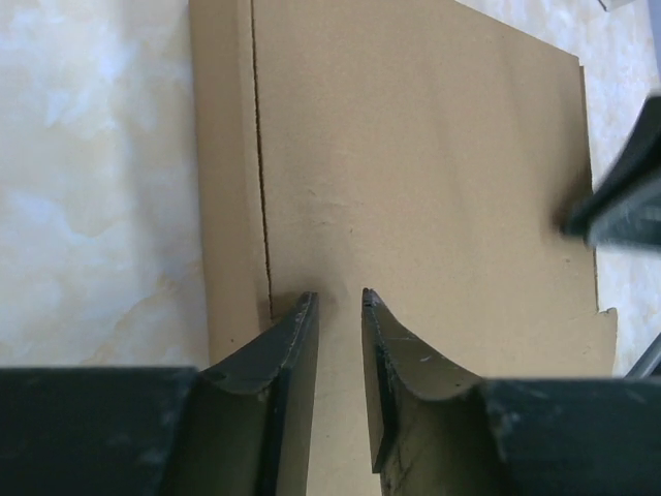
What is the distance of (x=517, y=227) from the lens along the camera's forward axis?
231mm

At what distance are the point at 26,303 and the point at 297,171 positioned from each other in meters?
0.114

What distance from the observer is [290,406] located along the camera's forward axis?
6.9 centimetres

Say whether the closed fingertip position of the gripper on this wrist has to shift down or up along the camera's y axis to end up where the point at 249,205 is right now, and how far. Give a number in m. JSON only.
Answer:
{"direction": "up", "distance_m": 0.035}

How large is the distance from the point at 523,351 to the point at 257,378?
0.203 metres

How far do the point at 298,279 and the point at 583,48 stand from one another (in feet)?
1.494

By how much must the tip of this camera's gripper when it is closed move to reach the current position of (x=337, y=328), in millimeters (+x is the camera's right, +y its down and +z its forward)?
(0, 12, 10)

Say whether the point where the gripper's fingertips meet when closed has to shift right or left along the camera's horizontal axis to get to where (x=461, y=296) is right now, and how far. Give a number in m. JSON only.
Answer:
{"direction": "right", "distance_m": 0.062}

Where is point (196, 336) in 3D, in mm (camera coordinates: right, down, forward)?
(-64, 40, 186)

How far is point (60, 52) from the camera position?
6.31 inches

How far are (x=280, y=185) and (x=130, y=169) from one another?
7.3 centimetres

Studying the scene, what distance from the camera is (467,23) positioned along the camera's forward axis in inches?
8.59

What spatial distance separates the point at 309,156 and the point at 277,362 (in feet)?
0.311

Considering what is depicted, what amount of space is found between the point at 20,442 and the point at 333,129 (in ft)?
0.489

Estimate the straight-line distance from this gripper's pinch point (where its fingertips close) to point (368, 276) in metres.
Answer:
0.025

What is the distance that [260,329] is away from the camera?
14.1 cm

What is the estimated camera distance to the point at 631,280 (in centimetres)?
47.4

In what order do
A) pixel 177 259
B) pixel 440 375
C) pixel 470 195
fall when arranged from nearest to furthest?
pixel 440 375 → pixel 177 259 → pixel 470 195

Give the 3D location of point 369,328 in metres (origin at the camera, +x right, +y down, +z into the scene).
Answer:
(0.009, 0.021, 0.108)

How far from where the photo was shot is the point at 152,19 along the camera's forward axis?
181mm

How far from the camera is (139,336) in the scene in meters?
0.172

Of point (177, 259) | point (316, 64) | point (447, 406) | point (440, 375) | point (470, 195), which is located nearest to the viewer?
point (447, 406)

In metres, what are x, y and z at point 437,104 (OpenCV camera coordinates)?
(0.051, -0.072, 0.200)

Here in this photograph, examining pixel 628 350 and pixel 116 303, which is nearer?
pixel 116 303

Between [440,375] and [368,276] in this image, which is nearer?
[440,375]

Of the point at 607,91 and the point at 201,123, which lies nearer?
the point at 201,123

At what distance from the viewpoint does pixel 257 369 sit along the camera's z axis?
7.8 cm
